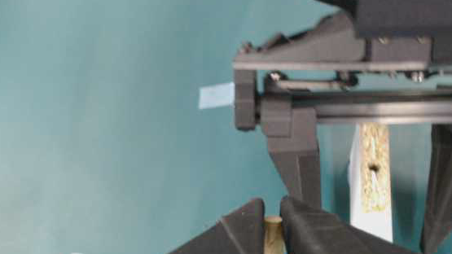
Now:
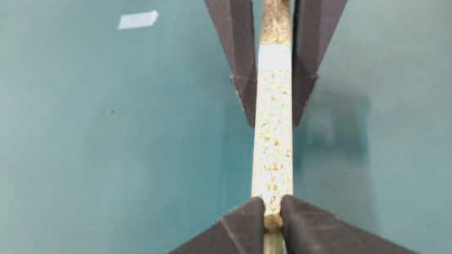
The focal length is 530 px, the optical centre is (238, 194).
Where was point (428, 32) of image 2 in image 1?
out of view
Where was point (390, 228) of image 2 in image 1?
out of view
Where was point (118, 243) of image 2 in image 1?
out of view
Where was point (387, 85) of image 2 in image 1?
out of view
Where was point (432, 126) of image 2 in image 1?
out of view
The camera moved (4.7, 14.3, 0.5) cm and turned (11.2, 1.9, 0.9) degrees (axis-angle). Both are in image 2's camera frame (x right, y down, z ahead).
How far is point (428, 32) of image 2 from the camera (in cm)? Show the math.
Same point in image 1: out of view, so can't triangulate
Estimated depth ≈ 35.5 cm
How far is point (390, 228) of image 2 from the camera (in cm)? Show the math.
Same point in image 1: out of view, so can't triangulate
Estimated depth ≈ 25.4 cm
